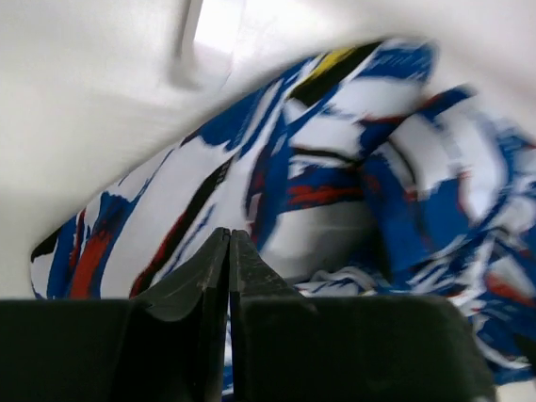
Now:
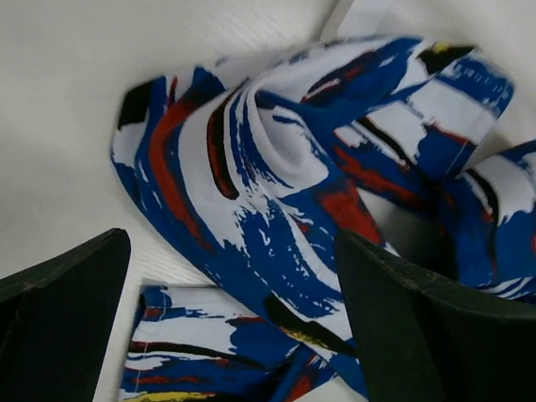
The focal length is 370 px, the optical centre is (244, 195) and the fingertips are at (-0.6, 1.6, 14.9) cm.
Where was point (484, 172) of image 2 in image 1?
[404, 141]
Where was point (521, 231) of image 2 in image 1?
[449, 197]
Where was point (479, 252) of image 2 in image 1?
[408, 232]
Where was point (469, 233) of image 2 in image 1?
[396, 216]
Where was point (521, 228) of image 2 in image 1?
[449, 194]
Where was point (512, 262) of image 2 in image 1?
[444, 228]
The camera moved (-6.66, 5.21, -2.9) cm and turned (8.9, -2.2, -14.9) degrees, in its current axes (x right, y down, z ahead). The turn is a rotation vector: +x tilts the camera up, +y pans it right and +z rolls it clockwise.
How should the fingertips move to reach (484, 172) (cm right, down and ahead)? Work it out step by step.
Same point in image 1: (404, 141)
Lens distortion: small
Corrected for the turn = (404, 141) rotated by (-8.9, 2.2, 14.9) degrees = (422, 243)
Disparity in y = 243 - 172 = 71 px
Pixels from centre = 243 - 195 = 48 px
Depth = (focal length · move down - pixels from centre · move ahead) / disparity = (370 · 5.21 - 48 · (-2.9)) / 71 = (1927.7 - (-139.2)) / 71 = 2066.9 / 71 = 29.1 cm
Right of the camera ≈ 19.1 cm
Down from the camera ≈ -1.8 cm
From the fingertips = (right, down, depth) - fingertips = (19.1, -1.8, 29.1) - (-0.6, 1.6, 14.9) = (19.7, -3.4, 14.2) cm
Between the fingers? no
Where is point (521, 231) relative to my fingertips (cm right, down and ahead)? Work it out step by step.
Same point in image 1: (449, 197)
Lens distortion: small
Corrected for the turn = (449, 197) rotated by (-8.9, 2.2, 14.9) degrees = (458, 313)
Disparity in y = 313 - 231 = 82 px
Pixels from centre = 313 - 195 = 118 px
Depth = (focal length · move down - pixels from centre · move ahead) / disparity = (370 · 5.21 - 118 · (-2.9)) / 82 = (1927.7 - (-342.2)) / 82 = 2269.9 / 82 = 27.7 cm
Right of the camera ≈ 21.0 cm
Down from the camera ≈ 2.7 cm
From the fingertips = (right, down, depth) - fingertips = (21.0, 2.7, 27.7) - (-0.6, 1.6, 14.9) = (21.6, 1.1, 12.8) cm
Between the fingers? no
